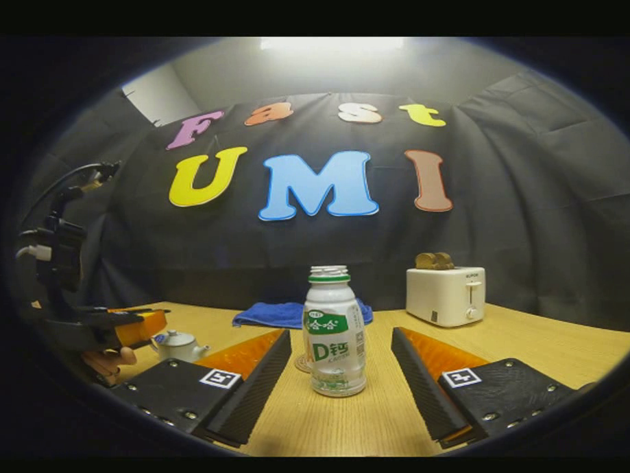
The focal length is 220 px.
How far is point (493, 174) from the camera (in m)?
0.721
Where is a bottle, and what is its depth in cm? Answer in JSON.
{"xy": [332, 311], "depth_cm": 20.0}
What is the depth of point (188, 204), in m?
0.614
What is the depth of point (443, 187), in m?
0.727
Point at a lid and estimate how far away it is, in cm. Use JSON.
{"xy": [332, 273], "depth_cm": 21.8}
